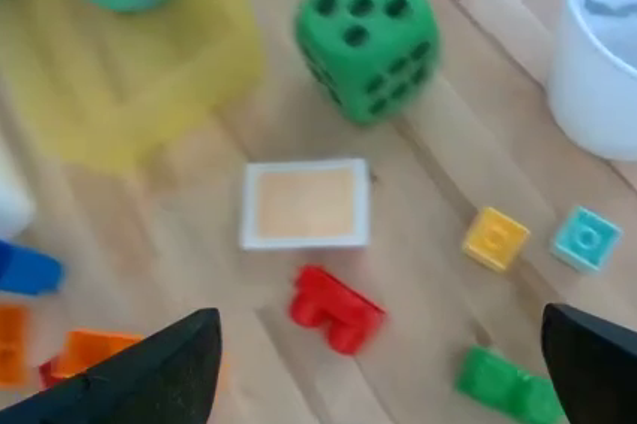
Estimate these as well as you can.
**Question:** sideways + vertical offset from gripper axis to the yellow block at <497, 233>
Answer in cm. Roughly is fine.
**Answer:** right by 9, down by 5

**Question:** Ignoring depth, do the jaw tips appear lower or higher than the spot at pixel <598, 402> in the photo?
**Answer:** higher

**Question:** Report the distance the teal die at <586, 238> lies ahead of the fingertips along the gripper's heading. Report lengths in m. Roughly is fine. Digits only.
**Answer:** 0.21

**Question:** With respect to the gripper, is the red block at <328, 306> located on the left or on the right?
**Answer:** left

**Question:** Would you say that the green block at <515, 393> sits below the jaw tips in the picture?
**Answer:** yes

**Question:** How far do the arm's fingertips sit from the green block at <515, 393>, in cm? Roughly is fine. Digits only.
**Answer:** 22

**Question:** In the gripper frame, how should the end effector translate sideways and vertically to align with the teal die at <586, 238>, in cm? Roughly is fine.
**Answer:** right by 15, down by 5

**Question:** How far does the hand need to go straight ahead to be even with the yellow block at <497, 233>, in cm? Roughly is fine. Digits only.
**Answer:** 22

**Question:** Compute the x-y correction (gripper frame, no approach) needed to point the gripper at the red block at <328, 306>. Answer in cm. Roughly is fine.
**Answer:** left by 2, down by 9

